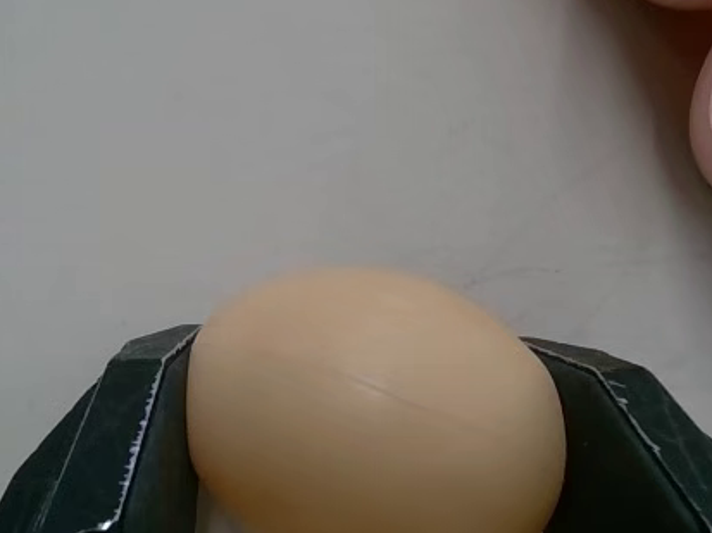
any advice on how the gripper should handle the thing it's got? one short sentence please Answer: squeeze it gently and move slowly so the shell doesn't crack.
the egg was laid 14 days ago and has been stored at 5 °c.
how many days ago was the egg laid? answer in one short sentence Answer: it was laid 14 days ago.
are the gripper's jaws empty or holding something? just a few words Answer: holding something
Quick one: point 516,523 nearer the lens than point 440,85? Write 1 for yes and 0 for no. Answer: 1
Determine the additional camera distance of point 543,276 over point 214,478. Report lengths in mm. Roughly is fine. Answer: 46 millimeters
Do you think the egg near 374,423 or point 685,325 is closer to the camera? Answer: the egg near 374,423
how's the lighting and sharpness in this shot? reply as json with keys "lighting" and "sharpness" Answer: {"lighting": "soft and a bit dim", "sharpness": "slightly soft"}
